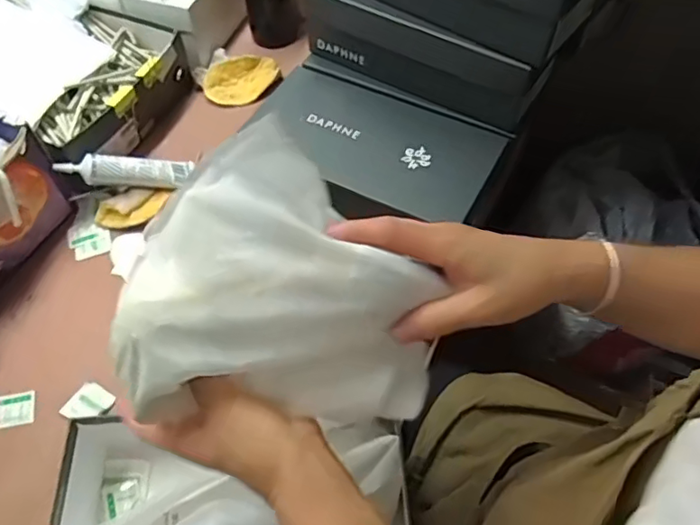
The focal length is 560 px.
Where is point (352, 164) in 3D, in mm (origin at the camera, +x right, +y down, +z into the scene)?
(3, -116, 665)

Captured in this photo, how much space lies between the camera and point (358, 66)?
72.4 cm

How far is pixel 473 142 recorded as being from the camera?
0.67 m

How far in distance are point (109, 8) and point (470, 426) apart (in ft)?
2.48

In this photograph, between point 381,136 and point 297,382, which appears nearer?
point 297,382

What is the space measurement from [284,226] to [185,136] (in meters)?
0.54

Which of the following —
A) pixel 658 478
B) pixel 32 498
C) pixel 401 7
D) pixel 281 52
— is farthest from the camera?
pixel 281 52

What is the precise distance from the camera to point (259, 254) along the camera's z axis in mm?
345

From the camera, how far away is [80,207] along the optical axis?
0.73 m

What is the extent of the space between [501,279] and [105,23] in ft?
2.48

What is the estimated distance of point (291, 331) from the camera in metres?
0.34

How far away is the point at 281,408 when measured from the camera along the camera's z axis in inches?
14.10

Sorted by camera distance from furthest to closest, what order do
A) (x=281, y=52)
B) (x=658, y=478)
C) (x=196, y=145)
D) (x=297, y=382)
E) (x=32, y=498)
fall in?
1. (x=281, y=52)
2. (x=196, y=145)
3. (x=32, y=498)
4. (x=297, y=382)
5. (x=658, y=478)

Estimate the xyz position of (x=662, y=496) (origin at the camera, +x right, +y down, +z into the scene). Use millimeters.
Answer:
(157, 118, 287)

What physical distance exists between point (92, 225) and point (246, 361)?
0.48m

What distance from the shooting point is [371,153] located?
0.66 m

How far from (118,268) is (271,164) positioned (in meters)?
0.41

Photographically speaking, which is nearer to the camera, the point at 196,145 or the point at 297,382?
the point at 297,382

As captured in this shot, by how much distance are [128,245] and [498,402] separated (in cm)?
47.5

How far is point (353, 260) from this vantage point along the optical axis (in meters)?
0.34

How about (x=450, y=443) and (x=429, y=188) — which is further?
(x=429, y=188)

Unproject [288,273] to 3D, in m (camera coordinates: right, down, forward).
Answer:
(-0.038, 0.007, 0.344)

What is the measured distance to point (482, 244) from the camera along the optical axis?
362 millimetres
